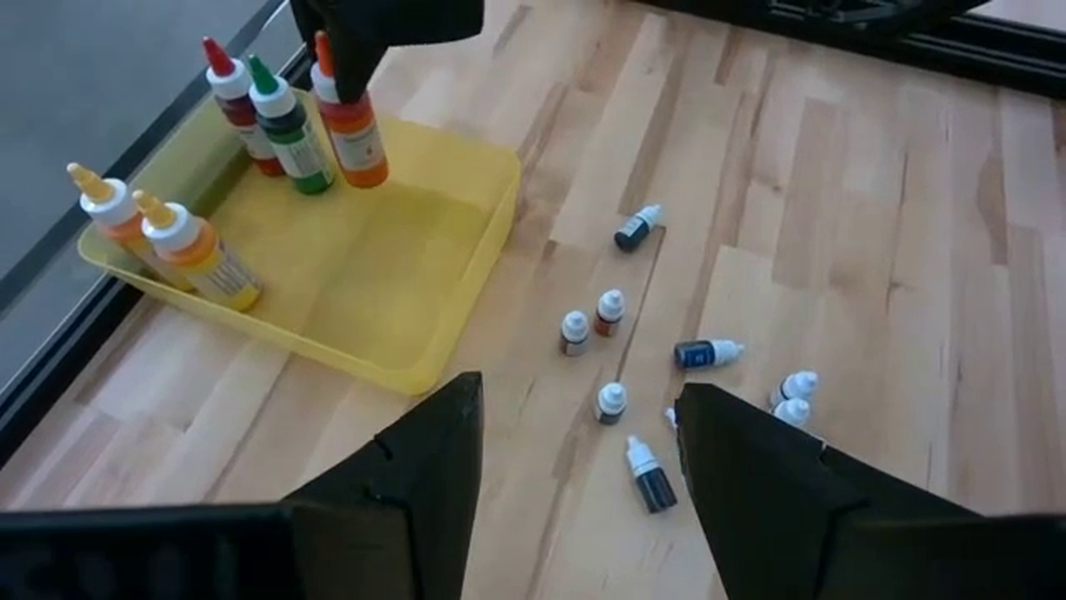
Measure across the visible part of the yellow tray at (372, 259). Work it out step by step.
Real size ≈ 26.2 cm
Edge pixels: (153, 156), (483, 282)
Size in pixels = √((483 − 153)² + (282 − 156)²) = 353 px
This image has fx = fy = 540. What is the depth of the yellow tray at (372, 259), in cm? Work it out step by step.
Distance = focal length × real size ÷ size in pixels = 540 × 26.2 ÷ 353 = 40.1 cm
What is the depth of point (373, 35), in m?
0.24
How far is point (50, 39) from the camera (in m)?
1.86
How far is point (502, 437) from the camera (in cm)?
36.1
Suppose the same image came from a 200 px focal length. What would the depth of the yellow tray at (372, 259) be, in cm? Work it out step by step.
Distance = focal length × real size ÷ size in pixels = 200 × 26.2 ÷ 353 = 14.8 cm
